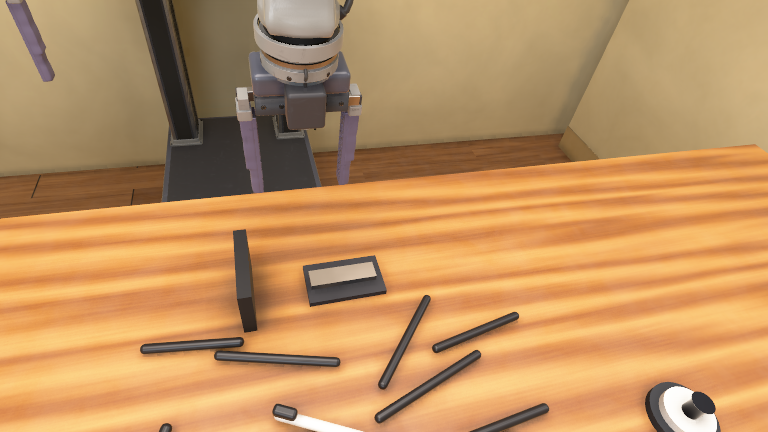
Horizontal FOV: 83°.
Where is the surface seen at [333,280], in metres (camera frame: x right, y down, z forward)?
(-0.064, 0.082, 0.558)

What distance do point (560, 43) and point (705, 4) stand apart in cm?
54.7

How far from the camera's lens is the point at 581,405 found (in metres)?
0.497

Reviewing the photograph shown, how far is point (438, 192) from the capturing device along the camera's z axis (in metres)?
0.729

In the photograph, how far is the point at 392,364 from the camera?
0.494 metres

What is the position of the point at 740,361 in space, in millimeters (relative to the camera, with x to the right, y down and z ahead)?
(459, 187, 562)

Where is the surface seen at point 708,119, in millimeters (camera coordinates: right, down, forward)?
(1102, -328, 1484)

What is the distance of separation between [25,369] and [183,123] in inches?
44.31

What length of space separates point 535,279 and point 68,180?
178.1cm

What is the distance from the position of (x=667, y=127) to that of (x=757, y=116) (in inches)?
12.08

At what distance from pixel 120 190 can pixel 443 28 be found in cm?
139.0

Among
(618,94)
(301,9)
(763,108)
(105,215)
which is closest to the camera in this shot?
(301,9)

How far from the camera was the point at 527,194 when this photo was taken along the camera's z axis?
75.2 cm

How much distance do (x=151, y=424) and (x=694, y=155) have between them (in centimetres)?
104.4

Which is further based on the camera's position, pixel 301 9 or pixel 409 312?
pixel 409 312

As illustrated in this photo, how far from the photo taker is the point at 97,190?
1.651 m

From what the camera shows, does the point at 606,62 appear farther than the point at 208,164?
Yes

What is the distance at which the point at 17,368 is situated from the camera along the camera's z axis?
17.96 inches

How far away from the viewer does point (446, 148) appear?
6.884 ft

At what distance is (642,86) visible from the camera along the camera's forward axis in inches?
67.57

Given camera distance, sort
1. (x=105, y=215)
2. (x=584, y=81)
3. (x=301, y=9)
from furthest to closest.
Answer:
(x=584, y=81), (x=105, y=215), (x=301, y=9)

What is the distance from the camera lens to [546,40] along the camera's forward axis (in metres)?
1.875

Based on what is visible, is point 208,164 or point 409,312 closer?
point 409,312
